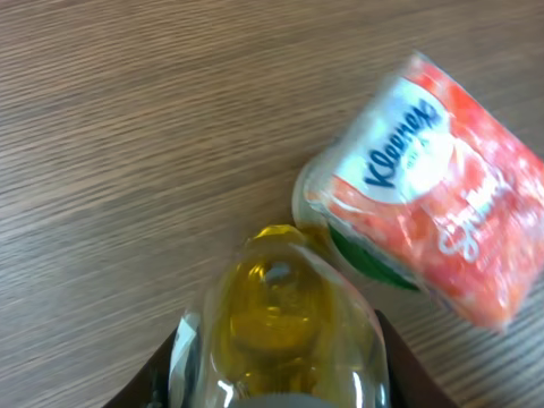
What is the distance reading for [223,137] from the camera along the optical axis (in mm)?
202

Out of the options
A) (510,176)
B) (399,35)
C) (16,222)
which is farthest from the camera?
(399,35)

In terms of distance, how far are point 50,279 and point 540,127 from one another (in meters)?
0.311

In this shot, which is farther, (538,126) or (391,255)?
(538,126)

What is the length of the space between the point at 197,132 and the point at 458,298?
0.489 feet

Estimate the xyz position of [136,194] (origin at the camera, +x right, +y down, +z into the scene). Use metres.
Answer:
(-0.070, -0.005, 0.194)

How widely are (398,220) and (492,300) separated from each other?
0.038 metres

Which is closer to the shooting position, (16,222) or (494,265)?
(494,265)

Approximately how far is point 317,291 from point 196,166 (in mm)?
139

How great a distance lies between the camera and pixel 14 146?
18.4 cm

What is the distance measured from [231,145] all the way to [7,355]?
15.2cm

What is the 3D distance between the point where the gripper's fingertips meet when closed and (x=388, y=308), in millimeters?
146

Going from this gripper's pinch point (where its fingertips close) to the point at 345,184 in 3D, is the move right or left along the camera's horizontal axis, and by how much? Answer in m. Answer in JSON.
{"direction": "right", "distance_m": 0.018}

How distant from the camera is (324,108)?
0.213 metres

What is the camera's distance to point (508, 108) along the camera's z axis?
0.775 feet

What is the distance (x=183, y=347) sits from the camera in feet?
0.250

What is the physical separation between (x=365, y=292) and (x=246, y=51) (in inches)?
6.10

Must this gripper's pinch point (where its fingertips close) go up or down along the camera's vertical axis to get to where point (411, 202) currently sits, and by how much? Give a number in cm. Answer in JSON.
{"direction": "up", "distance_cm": 3.4}

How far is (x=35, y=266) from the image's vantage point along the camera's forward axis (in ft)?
0.608

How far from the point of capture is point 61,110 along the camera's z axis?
188 millimetres

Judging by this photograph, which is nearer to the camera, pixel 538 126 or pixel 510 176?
pixel 510 176

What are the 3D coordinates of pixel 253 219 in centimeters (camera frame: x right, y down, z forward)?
(-1.0, 0.8, 20.5)

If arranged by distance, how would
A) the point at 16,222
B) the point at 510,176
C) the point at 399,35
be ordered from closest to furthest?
the point at 510,176
the point at 16,222
the point at 399,35

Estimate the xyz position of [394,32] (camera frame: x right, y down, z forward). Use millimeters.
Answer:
(75, -105, 221)

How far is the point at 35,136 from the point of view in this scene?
0.186 m

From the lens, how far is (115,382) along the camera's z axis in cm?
19.2

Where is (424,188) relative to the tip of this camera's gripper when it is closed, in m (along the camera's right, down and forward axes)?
(0.040, -0.038, 0.006)
